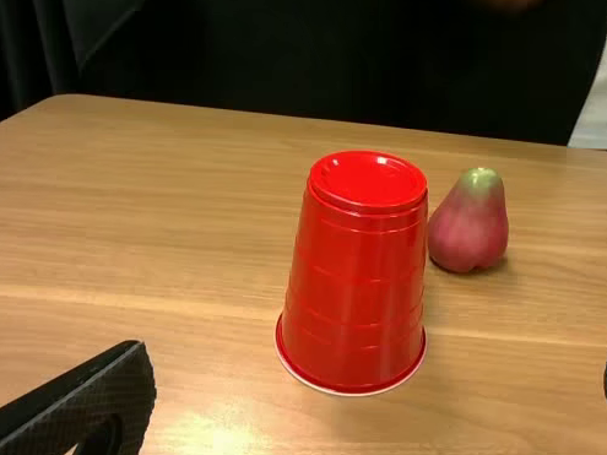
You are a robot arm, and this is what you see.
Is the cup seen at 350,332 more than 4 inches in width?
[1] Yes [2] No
2
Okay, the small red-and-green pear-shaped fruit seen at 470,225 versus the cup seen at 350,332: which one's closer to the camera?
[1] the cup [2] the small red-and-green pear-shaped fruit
1
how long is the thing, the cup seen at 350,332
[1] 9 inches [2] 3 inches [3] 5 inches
3
